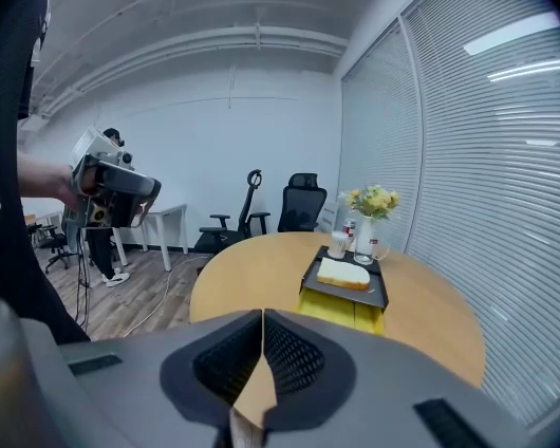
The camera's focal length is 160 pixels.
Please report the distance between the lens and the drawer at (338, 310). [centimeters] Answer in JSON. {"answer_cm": 36.1}
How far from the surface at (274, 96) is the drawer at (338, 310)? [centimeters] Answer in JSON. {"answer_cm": 229.4}
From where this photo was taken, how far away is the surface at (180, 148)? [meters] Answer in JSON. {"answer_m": 1.783}
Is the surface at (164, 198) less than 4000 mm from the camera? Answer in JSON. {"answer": true}
